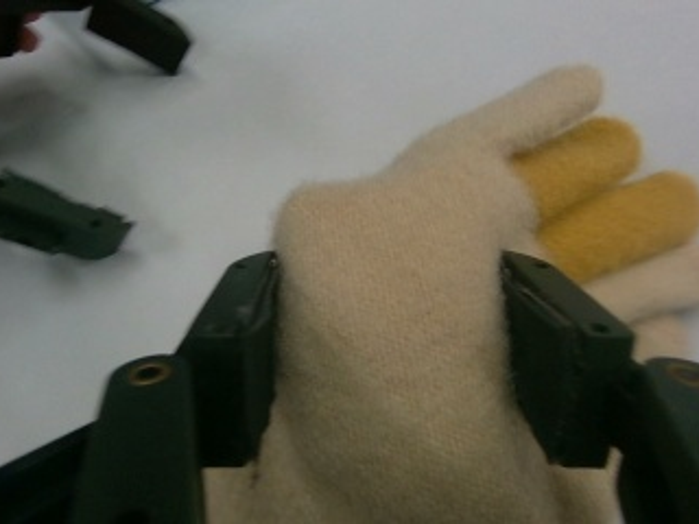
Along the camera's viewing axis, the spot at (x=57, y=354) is 6.1 in out.
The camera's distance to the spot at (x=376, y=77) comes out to 8.0 in.
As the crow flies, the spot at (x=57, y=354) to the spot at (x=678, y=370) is 6.6 in.
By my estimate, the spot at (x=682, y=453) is 2.1 in from the camera.
